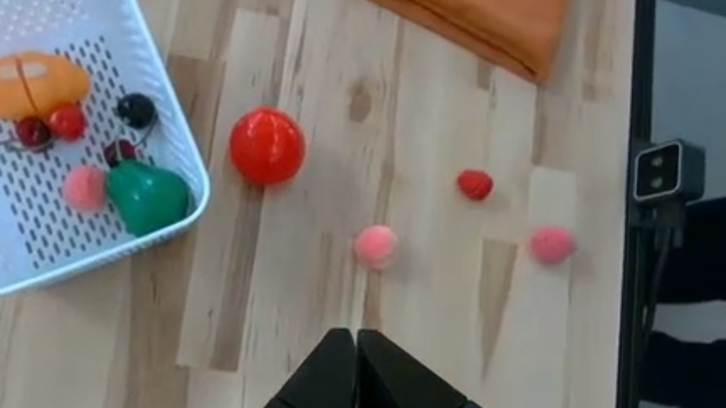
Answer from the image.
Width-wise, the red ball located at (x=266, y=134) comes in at 5 cm.
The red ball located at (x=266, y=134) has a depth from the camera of 38 cm.
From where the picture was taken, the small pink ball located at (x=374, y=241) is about 40 cm away.
